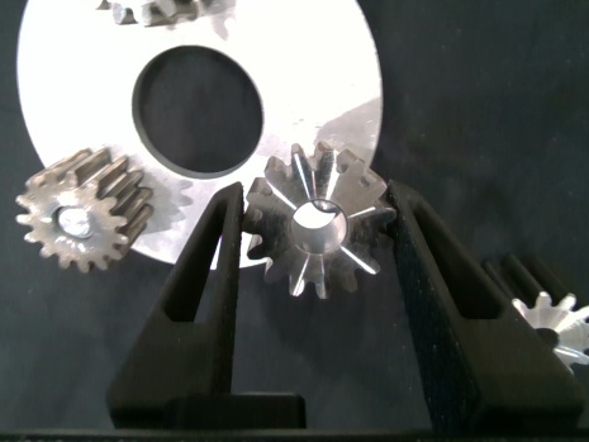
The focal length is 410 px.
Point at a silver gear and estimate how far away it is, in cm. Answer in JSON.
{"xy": [82, 200], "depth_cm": 13.8}
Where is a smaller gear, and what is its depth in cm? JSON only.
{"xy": [561, 323], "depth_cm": 15.6}
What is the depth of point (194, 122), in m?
0.161
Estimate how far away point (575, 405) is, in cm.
6.2
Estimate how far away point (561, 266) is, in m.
0.178
